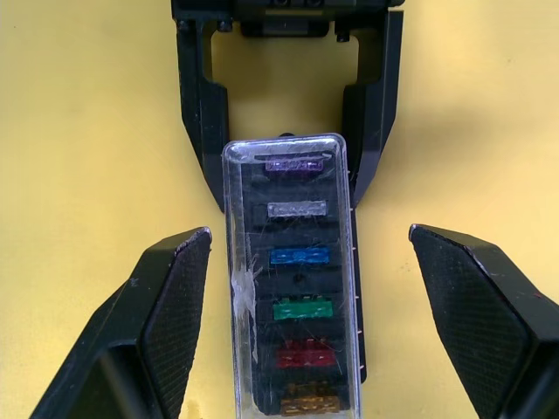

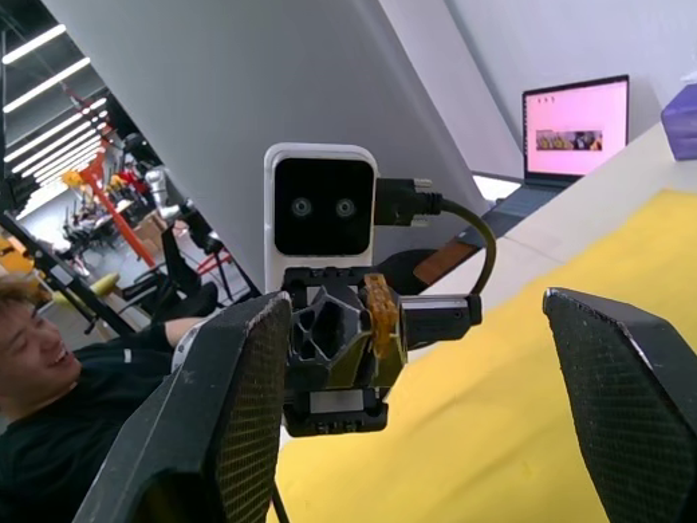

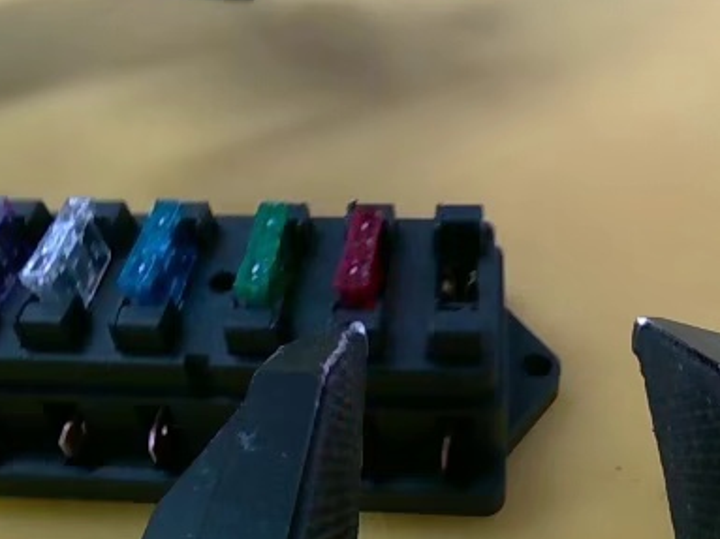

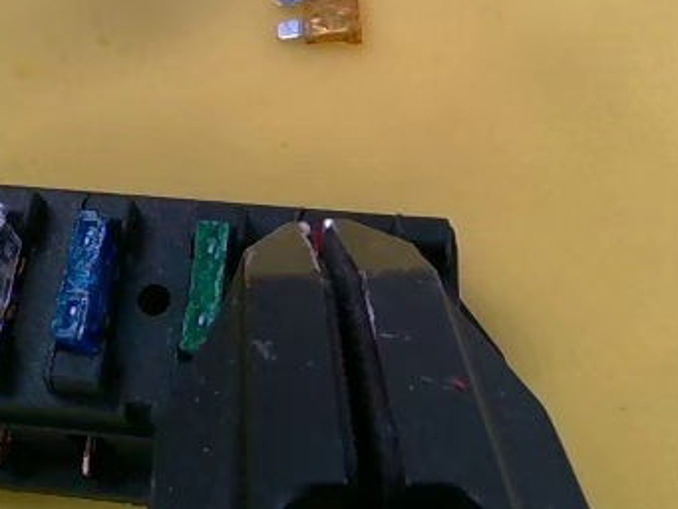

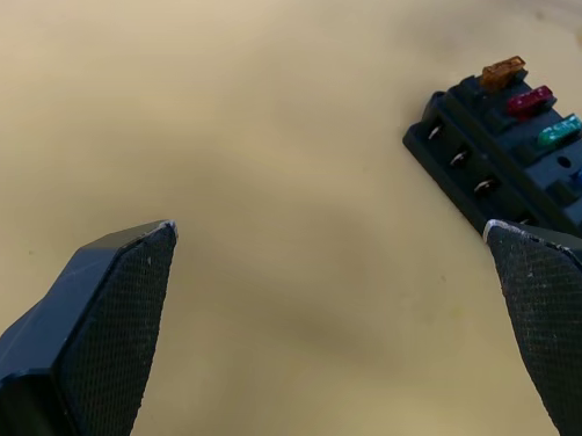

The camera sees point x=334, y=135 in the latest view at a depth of 178 mm.
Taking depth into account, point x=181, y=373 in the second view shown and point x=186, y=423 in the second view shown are 9 mm apart.
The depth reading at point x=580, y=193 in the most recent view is 148 mm.
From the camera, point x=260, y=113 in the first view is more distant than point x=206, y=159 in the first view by 23 mm.
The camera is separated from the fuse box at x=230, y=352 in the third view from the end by 119 mm.
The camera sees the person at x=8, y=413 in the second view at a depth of 950 mm.
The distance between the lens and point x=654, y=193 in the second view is 578 mm.
